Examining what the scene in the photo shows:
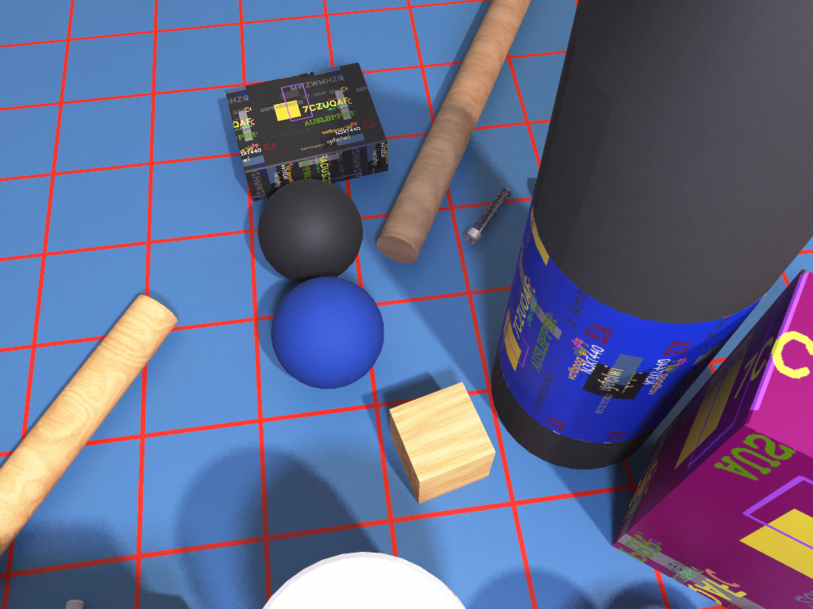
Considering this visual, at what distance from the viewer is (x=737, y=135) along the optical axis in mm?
173

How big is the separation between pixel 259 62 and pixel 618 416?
13.72 inches

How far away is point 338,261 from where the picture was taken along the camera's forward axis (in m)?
0.399

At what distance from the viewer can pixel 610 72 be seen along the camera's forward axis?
0.610 ft

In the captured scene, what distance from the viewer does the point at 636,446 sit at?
36.6cm

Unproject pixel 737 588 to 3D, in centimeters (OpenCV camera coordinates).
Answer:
(13.9, 12.0, 32.1)

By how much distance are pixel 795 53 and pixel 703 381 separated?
0.268 meters

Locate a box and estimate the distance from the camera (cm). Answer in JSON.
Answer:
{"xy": [307, 129], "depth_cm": 45.1}

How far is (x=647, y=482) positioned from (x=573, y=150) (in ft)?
0.634

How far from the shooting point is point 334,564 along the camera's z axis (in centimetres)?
22.3

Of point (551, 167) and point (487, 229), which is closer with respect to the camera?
point (551, 167)

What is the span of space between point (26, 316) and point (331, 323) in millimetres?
187

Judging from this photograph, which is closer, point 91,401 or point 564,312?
point 564,312

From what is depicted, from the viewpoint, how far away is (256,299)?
42.7 cm

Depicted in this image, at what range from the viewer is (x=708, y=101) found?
172mm

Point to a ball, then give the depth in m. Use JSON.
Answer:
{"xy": [327, 332], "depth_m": 0.356}

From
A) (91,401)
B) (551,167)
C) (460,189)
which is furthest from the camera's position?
(460,189)

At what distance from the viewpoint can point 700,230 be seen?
200 millimetres

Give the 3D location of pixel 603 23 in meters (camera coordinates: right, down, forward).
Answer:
(0.049, -0.070, 0.188)
